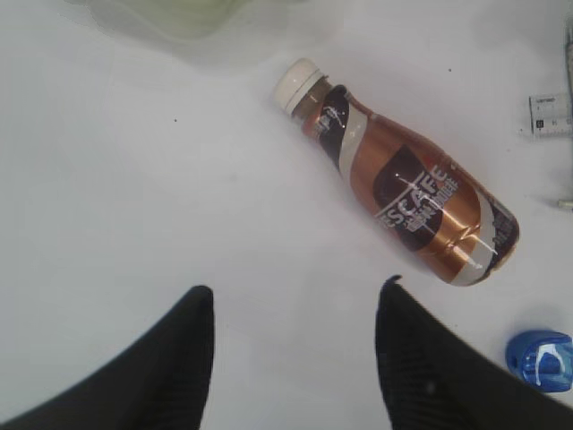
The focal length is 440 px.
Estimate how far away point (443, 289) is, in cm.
29.7
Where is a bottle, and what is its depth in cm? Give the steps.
Location: (414, 190)
Edges: (284, 74), (498, 266)
Apparent span = sqrt((498 - 284)^2 + (266 - 74)^2) = 288 px
Actual span: about 16.1 cm
Distance from the camera = focal length * actual span / apparent span = 440 * 16.1 / 288 = 24.6 cm
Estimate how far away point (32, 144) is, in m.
0.289
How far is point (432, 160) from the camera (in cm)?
24.5
